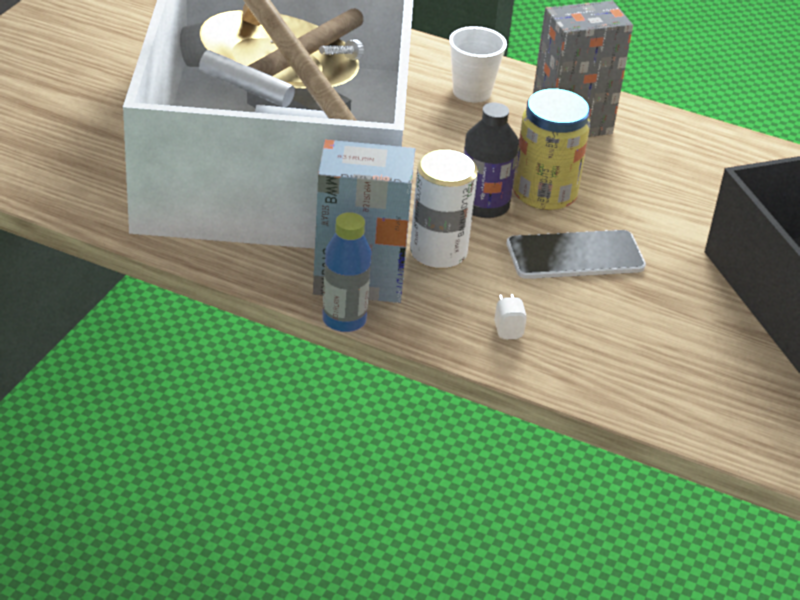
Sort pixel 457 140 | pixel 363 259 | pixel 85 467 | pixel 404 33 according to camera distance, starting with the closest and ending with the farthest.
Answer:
pixel 363 259, pixel 404 33, pixel 457 140, pixel 85 467

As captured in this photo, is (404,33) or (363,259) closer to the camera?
(363,259)

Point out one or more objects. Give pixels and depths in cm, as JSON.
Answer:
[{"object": "cup", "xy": [475, 62], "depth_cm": 202.8}, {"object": "box", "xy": [372, 197], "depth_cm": 166.5}]

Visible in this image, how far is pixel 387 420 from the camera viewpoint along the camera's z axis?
8.294 feet

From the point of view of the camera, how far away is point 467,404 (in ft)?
8.43

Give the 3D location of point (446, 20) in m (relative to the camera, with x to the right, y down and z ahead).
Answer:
(0.095, -0.574, 3.284)

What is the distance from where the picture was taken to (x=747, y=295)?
5.858 ft

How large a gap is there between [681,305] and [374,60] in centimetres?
57.4

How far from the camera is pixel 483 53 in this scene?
6.856ft

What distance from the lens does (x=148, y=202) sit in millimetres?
1786

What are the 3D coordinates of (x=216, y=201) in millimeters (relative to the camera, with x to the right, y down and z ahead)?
(-204, -110, 1781)

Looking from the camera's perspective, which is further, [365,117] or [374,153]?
[365,117]

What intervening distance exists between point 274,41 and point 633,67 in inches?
67.90

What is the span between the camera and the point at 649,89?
3347mm

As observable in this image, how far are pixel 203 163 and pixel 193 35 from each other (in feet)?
1.02

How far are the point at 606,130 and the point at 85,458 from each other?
0.95 meters

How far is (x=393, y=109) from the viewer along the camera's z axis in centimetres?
204.6

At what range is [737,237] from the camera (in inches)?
70.29
